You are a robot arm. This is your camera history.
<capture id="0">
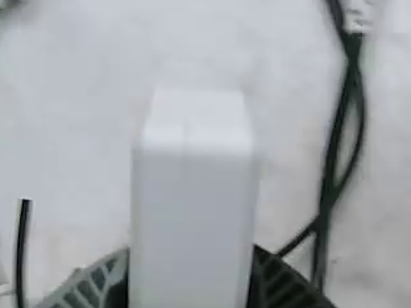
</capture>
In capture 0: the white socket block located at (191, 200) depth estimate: 10.1 centimetres.
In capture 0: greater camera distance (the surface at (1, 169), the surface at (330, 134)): The surface at (1, 169).
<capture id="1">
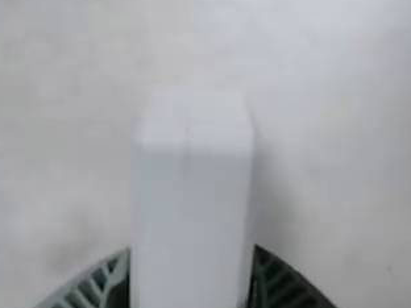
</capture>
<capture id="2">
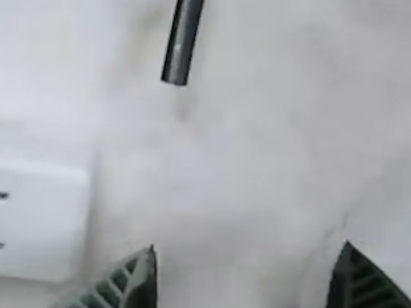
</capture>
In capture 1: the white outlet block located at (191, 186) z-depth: 10.1 centimetres.
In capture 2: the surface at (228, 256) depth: 15.2 centimetres.
